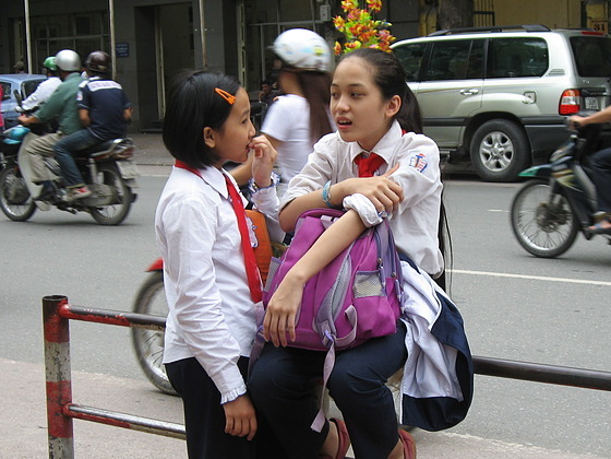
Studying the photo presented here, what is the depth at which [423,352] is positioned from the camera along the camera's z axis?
255cm

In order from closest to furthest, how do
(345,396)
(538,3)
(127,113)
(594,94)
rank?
(345,396) → (127,113) → (594,94) → (538,3)

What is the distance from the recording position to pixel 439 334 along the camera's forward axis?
2544 millimetres

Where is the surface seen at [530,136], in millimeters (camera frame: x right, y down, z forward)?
(2909, -1205, 13508)

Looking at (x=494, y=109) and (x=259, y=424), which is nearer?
(x=259, y=424)

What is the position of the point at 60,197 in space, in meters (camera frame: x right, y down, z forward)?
(-2.56, -0.34, 11.10)

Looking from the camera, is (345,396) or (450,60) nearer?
(345,396)

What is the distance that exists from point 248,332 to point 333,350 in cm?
31

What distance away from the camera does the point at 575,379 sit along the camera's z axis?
7.69 feet

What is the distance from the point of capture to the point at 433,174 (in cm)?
271

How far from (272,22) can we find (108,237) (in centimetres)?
1423

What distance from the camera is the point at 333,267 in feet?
8.14

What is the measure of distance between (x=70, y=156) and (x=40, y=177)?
55 centimetres

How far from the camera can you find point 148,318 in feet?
9.78

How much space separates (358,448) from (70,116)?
9.04 metres

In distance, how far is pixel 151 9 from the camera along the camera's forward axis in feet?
84.5

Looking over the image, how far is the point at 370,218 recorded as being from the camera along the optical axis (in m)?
2.50

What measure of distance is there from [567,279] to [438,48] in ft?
23.7

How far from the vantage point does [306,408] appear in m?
2.53

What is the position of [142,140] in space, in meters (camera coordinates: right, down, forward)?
(-3.68, -2.01, 23.92)

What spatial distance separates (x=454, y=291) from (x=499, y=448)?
313 cm

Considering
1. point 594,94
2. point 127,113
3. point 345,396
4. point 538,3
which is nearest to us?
point 345,396

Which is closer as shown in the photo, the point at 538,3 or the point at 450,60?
the point at 450,60
